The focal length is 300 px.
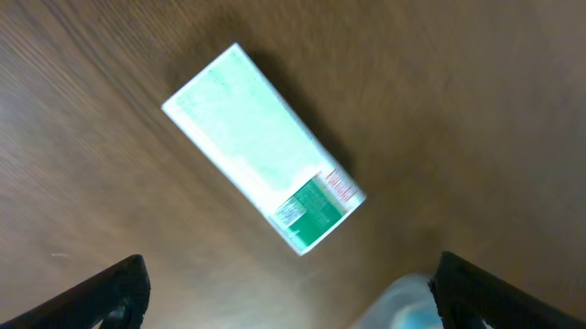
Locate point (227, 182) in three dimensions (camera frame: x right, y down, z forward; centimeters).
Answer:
(-4.3, 1.1, 19.4)

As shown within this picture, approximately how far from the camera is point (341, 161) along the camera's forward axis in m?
0.207

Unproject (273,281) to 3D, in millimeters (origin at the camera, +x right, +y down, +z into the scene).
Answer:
(-15, 82, 211)

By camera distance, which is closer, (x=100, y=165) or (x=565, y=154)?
(x=100, y=165)

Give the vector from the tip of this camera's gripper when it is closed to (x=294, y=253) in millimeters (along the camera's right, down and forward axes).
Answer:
(1, 29, 116)

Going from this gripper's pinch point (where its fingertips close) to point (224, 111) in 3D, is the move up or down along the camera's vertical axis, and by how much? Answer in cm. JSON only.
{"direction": "up", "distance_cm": 6.3}

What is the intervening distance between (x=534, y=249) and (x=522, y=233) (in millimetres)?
22

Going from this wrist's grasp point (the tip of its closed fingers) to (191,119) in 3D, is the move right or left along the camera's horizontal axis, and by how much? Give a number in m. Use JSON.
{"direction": "left", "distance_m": 0.053}

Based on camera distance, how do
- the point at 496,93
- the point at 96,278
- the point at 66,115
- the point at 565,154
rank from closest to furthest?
the point at 96,278 < the point at 66,115 < the point at 496,93 < the point at 565,154

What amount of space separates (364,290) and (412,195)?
0.268 feet

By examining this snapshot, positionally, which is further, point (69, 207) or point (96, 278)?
point (69, 207)

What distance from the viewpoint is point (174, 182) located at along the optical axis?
0.187m

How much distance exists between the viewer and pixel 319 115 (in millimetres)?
199

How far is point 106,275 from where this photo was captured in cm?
7.8

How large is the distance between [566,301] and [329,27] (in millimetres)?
325

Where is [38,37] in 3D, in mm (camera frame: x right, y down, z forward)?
(-139, -70, 161)

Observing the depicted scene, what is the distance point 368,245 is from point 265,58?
0.151 m

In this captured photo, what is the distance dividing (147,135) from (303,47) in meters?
0.111

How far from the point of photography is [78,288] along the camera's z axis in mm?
71

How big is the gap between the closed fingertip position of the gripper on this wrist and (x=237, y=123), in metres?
0.092

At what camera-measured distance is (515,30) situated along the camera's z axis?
21.9 centimetres

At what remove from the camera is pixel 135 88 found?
0.572 ft

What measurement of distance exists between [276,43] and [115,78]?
0.098 m

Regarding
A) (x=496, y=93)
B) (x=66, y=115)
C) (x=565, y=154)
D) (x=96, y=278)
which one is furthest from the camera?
(x=565, y=154)

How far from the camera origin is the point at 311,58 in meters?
0.193

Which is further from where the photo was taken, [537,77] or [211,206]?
[537,77]

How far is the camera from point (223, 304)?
0.207 metres
